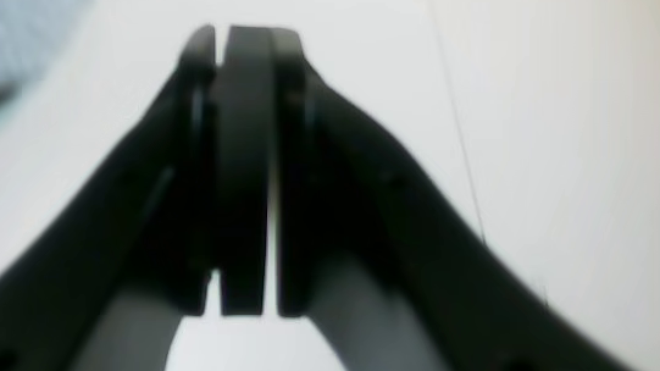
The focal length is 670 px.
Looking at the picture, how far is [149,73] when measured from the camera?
0.270 metres

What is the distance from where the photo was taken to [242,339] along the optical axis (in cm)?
24.8

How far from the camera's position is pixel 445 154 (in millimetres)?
361

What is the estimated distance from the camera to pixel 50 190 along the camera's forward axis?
0.228 m

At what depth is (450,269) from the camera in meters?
0.070

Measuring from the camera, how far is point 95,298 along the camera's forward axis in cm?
6.3
